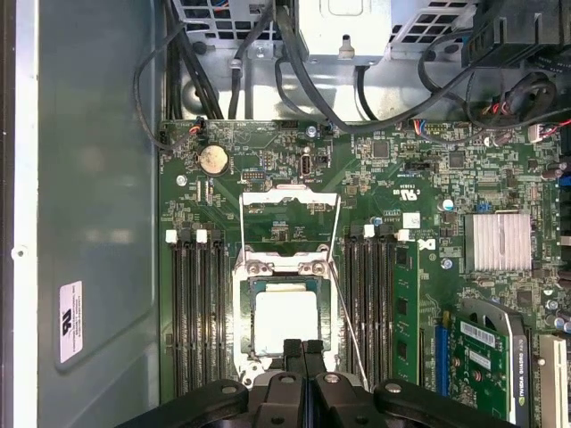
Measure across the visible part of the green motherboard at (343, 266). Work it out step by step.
True size ≈ 29.8 cm
Edges: (159, 260), (556, 275)
Size in pixels = sqrt((556 - 159)^2 + (275 - 260)^2) = 397 px
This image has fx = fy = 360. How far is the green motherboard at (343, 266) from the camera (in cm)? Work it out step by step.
Depth = focal length * true size / size in pixels = 360 * 29.8 / 397 = 27.0 cm
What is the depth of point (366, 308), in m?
0.257
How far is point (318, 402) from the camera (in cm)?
11.0
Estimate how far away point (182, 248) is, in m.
0.249
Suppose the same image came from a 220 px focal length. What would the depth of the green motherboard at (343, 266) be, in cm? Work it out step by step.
Depth = focal length * true size / size in pixels = 220 * 29.8 / 397 = 16.5 cm
